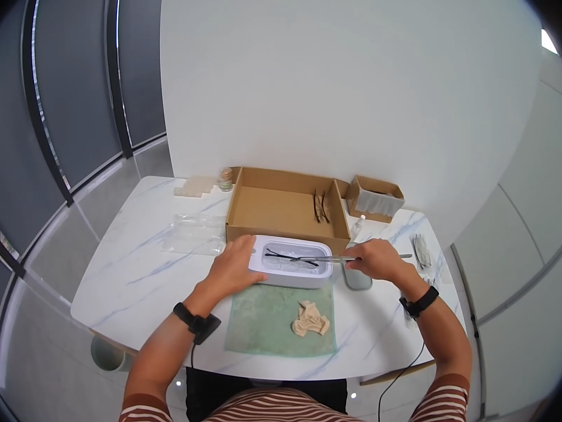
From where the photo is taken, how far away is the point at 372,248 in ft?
1.302

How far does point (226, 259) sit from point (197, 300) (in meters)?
0.103

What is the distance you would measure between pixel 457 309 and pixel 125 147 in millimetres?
3109

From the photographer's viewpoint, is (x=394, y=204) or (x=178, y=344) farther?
(x=394, y=204)

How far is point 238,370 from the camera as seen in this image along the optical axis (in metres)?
0.350

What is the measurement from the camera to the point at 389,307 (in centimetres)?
50.2

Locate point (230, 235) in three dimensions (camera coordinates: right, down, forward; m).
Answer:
(-0.127, 0.062, 0.539)

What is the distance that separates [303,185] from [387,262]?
440mm

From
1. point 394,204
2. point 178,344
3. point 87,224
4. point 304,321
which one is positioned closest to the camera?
point 178,344

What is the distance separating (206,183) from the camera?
28.99 inches

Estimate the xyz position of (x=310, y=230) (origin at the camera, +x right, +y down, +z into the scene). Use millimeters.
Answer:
(88, 57, 648)

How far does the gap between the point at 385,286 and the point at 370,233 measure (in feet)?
0.633

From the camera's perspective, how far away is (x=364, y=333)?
17.43 inches

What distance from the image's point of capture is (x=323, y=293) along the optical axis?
1.673 ft

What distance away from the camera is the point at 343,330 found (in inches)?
17.51

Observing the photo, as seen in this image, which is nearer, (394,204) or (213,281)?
(213,281)

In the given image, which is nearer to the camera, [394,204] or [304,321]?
[304,321]

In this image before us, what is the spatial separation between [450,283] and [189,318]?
0.818 m

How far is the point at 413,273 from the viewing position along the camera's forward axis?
34.4 centimetres

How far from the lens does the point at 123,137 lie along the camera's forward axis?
1952 mm

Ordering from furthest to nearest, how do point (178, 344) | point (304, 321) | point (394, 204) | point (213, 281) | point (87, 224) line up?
point (87, 224) > point (394, 204) > point (304, 321) > point (213, 281) > point (178, 344)

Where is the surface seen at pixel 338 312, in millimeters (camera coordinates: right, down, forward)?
(143, 249, 481)

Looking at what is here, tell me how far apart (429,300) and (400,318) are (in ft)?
0.757
